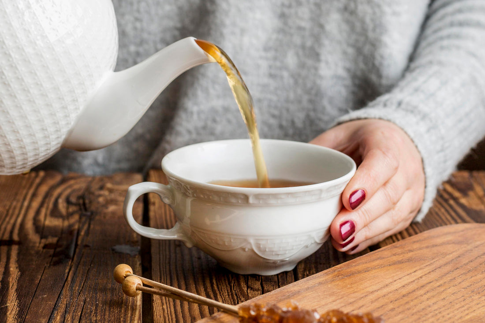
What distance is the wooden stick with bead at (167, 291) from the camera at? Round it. ~34 centimeters
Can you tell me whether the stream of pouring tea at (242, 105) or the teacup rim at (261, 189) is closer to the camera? the teacup rim
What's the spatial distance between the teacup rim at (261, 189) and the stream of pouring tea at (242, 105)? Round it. ~9 centimeters
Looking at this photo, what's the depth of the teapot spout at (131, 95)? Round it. ~38 centimeters
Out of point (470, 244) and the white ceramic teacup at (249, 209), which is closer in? the white ceramic teacup at (249, 209)
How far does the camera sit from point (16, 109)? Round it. ~34 centimeters
